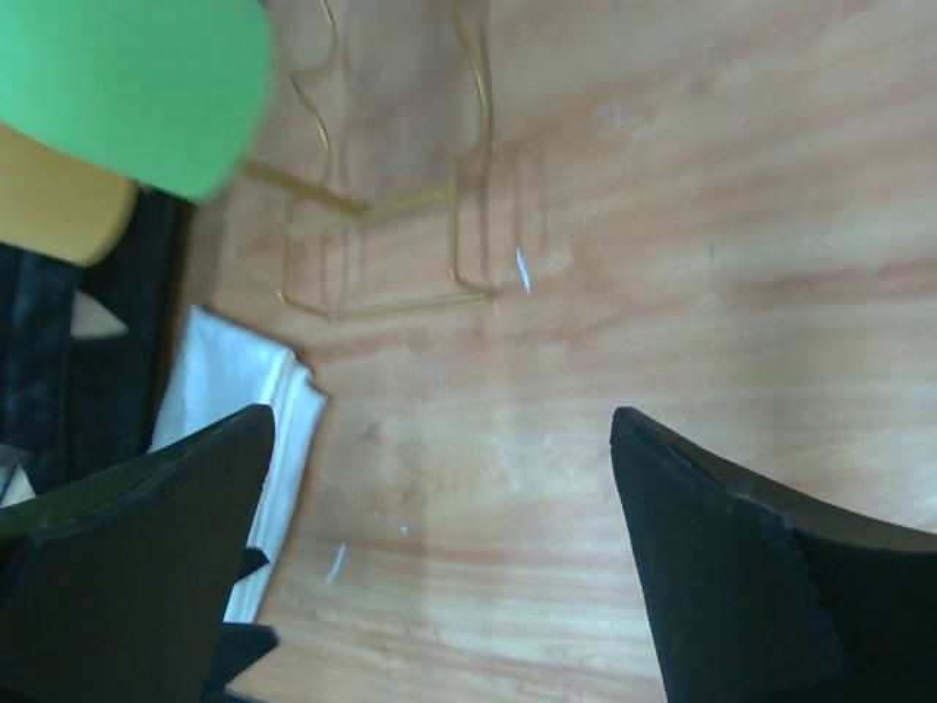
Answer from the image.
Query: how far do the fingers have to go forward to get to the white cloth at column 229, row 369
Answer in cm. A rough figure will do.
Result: About 22cm.
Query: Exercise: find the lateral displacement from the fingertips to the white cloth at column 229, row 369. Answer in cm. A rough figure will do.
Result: 19cm left.
